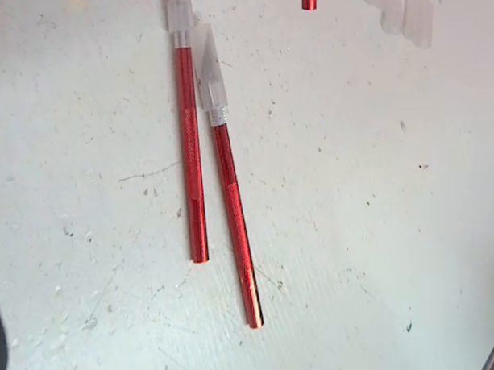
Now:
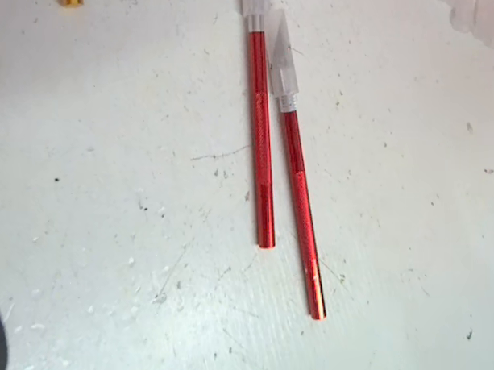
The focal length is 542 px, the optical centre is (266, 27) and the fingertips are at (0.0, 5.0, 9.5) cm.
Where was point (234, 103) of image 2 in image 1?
[162, 121]
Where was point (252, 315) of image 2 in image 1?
[188, 331]
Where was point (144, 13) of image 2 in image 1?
[63, 36]
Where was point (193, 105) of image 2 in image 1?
[118, 125]
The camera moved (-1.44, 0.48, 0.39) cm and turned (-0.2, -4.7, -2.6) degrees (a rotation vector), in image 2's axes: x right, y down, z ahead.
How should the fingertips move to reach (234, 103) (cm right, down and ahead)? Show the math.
Match in image 1: (162, 121)
Lens distortion: small
Without the rotation = (162, 121) rotated by (0.2, 4.7, 2.6) degrees = (203, 114)
Disparity in x = 203 − 234 = -31 px
Pixels from centre = 203 − 266 = -63 px
Depth = (focal length × move right − pixels from centre × move ahead) ÷ disparity = (542 × (-1.44) − (-63) × 0.39) ÷ (-31) = (-780.48 − (-24.57)) ÷ (-31) = -755.91 ÷ (-31) = 24.4 cm
Right of the camera ≈ -1.5 cm
Down from the camera ≈ 3.2 cm
From the fingertips = (right, down, depth) − fingertips = (-1.5, 3.2, 24.4) − (0.0, 5.0, 9.5) = (-1.5, -1.8, 14.9) cm
Between the fingers? no
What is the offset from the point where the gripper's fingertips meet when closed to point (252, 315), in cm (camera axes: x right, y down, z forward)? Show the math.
Match in image 1: (188, 331)
Lens distortion: small
Without the rotation = (188, 331) rotated by (0.2, 4.7, 2.6) degrees = (220, 323)
Disparity in x = 220 − 252 = -32 px
Pixels from centre = 220 − 266 = -46 px
Depth = (focal length × move right − pixels from centre × move ahead) ÷ disparity = (542 × (-1.44) − (-46) × 0.39) ÷ (-32) = (-780.48 − (-17.94)) ÷ (-32) = -762.54 ÷ (-32) = 23.8 cm
Right of the camera ≈ -0.6 cm
Down from the camera ≈ 11.9 cm
From the fingertips = (right, down, depth) − fingertips = (-0.6, 11.9, 23.8) − (0.0, 5.0, 9.5) = (-0.6, 6.9, 14.3) cm
Between the fingers? no
